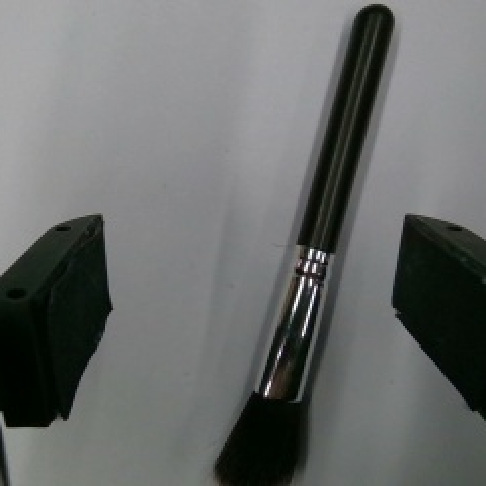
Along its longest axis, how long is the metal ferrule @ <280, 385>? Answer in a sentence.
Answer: I make the metal ferrule @ <280, 385> about 0.045 m.
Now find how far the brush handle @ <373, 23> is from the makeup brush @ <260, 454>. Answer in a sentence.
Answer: It's about 0.133 m.
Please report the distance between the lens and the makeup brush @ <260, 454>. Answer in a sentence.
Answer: It's roughly 0.131 m from the lens.
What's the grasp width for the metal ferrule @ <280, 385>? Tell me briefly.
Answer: Looks like 0.012 m.
